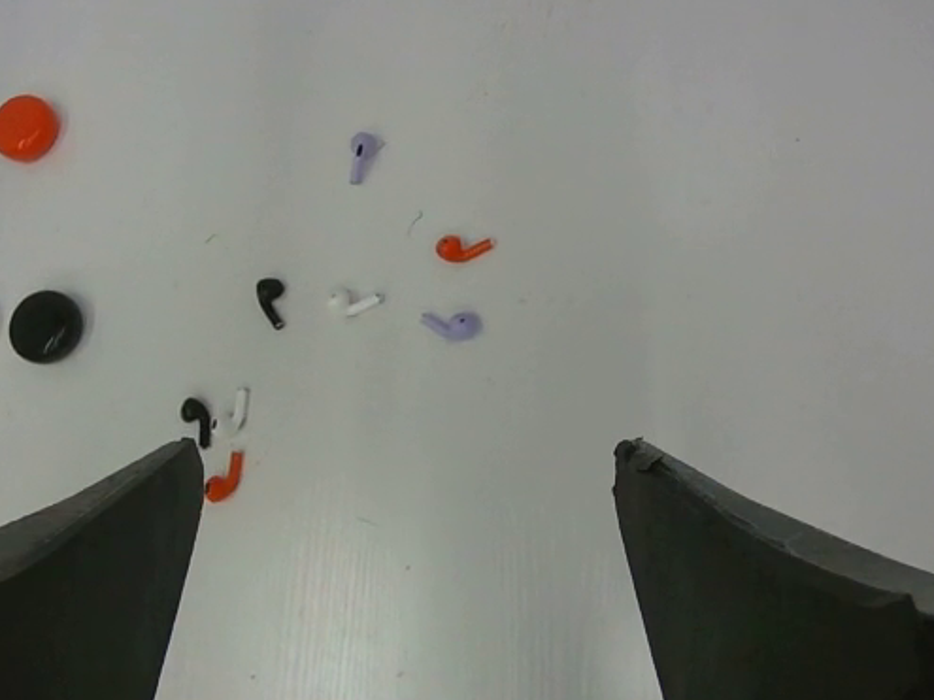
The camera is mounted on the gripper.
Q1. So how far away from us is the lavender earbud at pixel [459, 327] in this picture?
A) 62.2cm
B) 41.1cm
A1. B

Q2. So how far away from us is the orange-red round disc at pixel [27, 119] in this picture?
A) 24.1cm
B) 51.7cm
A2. B

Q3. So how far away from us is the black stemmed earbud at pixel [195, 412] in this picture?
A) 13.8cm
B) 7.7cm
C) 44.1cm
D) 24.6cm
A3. C

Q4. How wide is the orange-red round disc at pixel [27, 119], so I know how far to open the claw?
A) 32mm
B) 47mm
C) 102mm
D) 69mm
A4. B

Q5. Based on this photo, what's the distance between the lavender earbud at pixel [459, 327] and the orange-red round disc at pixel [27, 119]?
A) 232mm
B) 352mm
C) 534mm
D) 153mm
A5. B

